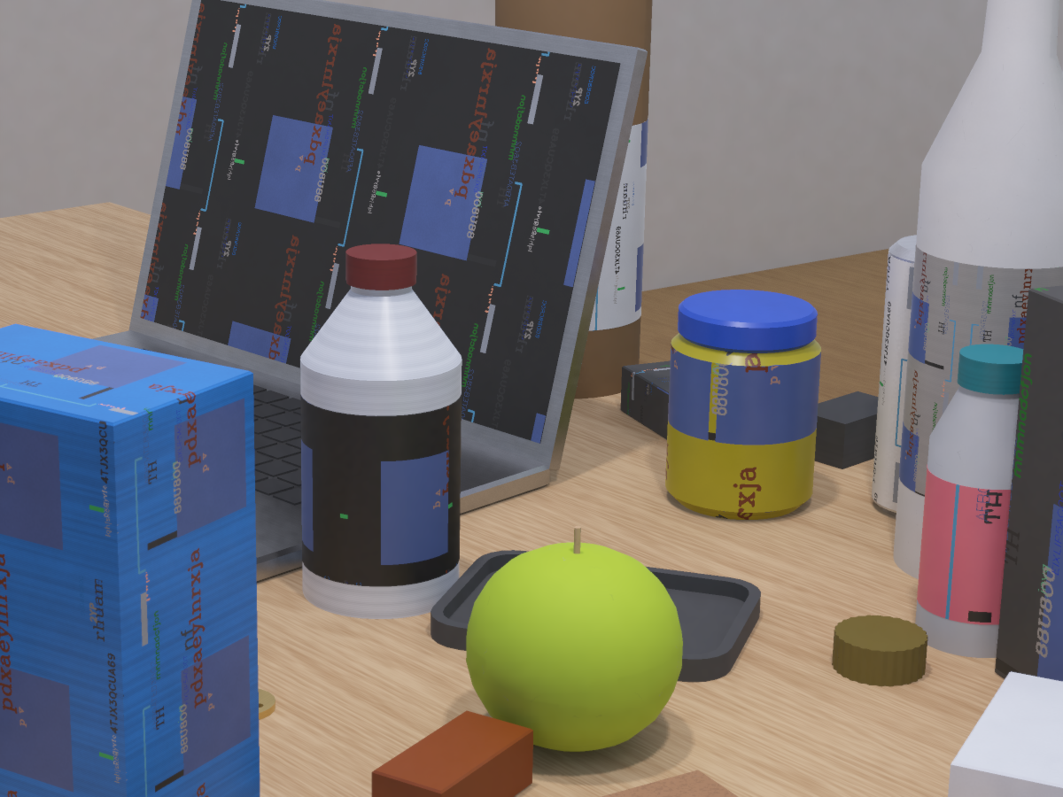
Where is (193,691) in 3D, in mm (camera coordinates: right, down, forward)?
(-106, 91, 699)

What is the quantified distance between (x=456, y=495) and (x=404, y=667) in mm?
91

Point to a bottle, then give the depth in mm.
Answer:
(380,447), 938 mm

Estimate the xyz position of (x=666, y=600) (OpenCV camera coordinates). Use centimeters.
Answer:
(5.0, 7.5, 83.1)

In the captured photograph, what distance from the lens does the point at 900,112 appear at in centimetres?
442.0

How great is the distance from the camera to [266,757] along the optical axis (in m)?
0.833

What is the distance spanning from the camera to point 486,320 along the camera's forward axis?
1.159 m

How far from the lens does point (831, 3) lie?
4232 mm

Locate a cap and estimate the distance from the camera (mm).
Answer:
(880, 650), 902 mm

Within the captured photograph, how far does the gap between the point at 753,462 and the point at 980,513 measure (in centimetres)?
17.6

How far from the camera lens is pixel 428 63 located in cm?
119.9

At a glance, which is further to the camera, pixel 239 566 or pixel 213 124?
pixel 213 124

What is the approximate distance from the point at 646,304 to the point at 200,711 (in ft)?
11.009

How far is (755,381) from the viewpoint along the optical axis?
1062 mm

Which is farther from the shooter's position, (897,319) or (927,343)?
(897,319)

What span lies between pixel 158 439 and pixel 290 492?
414 mm

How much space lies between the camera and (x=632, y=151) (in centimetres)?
124.9

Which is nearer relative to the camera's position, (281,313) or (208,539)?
(208,539)

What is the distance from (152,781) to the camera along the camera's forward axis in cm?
68.8
